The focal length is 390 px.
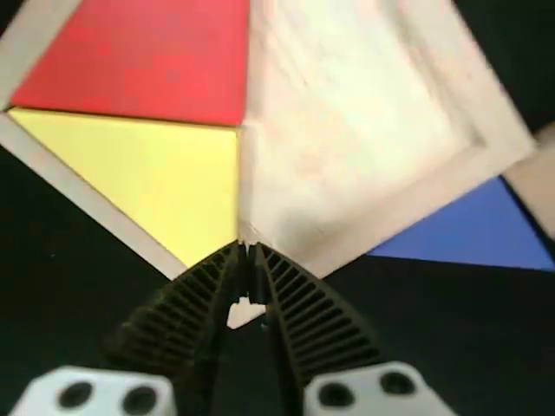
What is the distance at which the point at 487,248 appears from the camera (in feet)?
0.433

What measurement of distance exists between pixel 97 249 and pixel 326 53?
0.352 feet

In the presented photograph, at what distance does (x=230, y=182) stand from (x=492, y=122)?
8.0 cm

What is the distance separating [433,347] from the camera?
16.8 cm

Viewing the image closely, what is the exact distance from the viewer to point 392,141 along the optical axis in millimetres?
122

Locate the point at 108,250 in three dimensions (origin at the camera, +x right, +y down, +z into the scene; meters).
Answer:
(-0.062, 0.018, 0.149)

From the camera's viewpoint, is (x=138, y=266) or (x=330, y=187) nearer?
(x=330, y=187)

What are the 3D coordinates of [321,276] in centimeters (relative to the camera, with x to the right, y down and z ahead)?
(1.8, 2.7, 14.5)

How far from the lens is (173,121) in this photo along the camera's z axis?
12.0cm

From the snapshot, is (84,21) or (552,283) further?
(552,283)

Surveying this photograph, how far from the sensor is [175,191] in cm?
13.1

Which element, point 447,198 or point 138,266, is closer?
point 447,198

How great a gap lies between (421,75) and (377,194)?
39 mm

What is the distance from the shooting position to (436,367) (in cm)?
17.5

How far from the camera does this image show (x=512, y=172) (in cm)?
11.8

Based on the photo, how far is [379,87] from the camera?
115 millimetres
